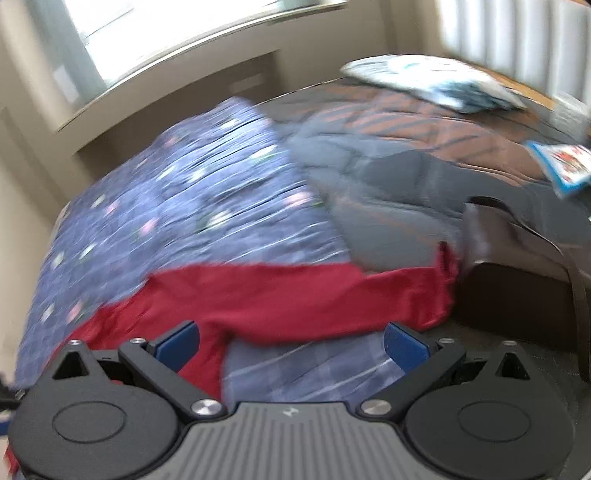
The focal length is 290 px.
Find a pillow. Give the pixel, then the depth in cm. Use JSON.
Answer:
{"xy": [433, 80], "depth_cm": 76.0}

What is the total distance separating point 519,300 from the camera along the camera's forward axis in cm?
26.1

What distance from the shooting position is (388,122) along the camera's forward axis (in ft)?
2.496

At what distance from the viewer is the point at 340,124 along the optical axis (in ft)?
2.664

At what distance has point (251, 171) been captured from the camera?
2.195 feet

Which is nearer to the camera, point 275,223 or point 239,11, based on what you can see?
point 275,223

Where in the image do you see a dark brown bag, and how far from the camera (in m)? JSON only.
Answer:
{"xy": [523, 283], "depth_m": 0.247}

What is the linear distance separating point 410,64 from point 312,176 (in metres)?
0.673

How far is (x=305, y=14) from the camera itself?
1.253 metres

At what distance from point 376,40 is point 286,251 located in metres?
1.659

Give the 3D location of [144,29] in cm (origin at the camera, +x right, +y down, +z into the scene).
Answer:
(-110.4, -158.6, 149.3)

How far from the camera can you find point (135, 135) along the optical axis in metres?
1.741

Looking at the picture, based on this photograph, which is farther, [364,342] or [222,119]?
[222,119]

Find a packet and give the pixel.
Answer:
[566,166]

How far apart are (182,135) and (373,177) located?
74.1 cm

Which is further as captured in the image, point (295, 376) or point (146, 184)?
point (146, 184)

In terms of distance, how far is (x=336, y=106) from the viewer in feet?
3.004

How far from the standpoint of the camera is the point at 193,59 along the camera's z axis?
1.260 metres

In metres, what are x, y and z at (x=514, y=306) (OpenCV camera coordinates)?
(0.266, 0.076, 0.269)

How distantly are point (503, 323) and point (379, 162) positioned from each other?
45.2 cm
